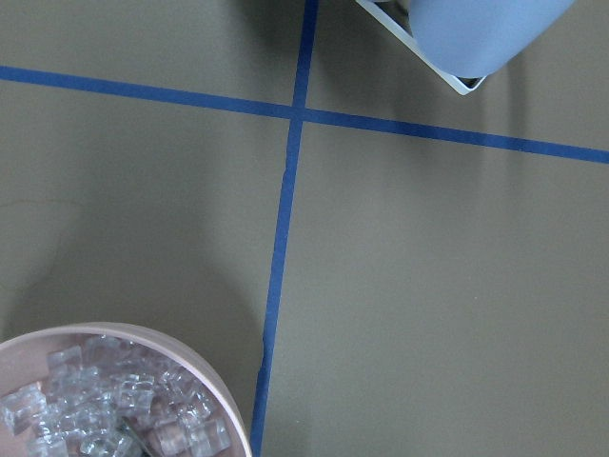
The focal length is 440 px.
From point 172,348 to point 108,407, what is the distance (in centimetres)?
9.1

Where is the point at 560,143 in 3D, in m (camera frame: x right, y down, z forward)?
(0.207, -0.068, 0.357)

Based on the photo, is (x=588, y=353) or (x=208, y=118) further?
(x=588, y=353)

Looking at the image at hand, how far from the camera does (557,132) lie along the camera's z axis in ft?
1.169

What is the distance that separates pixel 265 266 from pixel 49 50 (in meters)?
0.228

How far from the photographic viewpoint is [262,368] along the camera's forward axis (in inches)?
13.95

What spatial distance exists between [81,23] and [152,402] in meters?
0.284

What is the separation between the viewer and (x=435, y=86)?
347 mm

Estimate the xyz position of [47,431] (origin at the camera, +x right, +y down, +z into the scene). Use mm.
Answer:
(-182, 144, 308)

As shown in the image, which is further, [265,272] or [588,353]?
[588,353]

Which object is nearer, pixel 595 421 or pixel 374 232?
pixel 374 232

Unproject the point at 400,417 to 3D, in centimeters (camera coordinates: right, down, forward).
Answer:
(7.8, 15.8, 36.5)

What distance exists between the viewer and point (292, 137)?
343 millimetres

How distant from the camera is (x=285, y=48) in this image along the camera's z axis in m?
0.338

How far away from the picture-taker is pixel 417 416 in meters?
0.365

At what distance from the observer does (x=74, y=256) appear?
1.111 feet

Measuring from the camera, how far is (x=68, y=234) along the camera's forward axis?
33.7 cm

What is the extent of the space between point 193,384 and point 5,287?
16.6 cm

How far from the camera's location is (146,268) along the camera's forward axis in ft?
1.124

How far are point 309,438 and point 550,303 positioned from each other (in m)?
0.229

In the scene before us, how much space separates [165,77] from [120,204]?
10.2 centimetres
